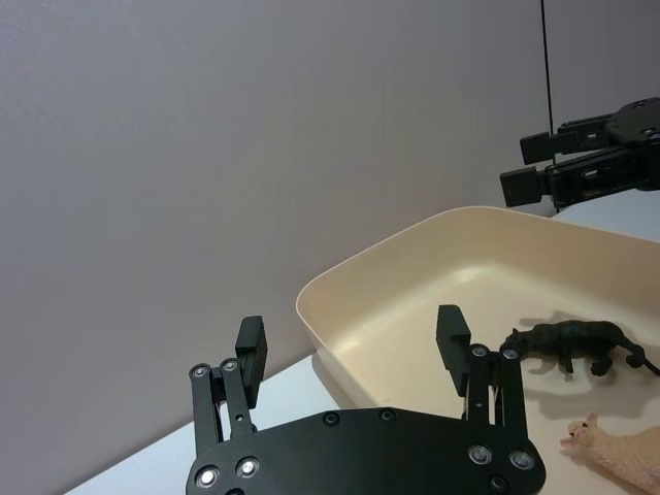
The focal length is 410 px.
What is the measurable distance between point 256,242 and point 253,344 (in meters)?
0.214

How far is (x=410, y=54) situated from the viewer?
0.386 m

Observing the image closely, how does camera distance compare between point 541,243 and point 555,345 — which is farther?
point 541,243

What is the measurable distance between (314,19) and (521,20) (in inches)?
10.00

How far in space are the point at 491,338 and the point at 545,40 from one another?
0.355 m

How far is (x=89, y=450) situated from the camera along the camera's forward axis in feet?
1.148

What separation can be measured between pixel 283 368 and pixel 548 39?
18.75 inches

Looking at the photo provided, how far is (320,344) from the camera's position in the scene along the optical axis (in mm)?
321

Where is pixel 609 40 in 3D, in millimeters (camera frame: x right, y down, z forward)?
(362, -268, 517)

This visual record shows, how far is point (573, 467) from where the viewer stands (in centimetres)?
25.2

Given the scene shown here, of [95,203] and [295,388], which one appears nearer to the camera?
[95,203]

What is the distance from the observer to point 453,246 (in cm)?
46.8

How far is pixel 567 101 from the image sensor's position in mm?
515

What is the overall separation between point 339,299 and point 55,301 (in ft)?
0.795

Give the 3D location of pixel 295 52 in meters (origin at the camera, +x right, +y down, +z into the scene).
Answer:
(-0.028, -0.162, 0.333)

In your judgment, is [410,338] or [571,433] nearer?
[571,433]

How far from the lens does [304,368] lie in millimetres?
403

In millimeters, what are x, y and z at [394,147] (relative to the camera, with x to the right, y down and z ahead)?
(66, -102, 410)

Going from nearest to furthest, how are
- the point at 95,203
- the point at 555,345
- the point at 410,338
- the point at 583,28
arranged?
1. the point at 95,203
2. the point at 555,345
3. the point at 410,338
4. the point at 583,28

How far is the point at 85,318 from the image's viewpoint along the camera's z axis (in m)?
0.317

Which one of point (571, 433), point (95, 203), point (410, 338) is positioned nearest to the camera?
point (571, 433)

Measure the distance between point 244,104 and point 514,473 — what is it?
30.6cm

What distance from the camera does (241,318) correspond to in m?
0.385
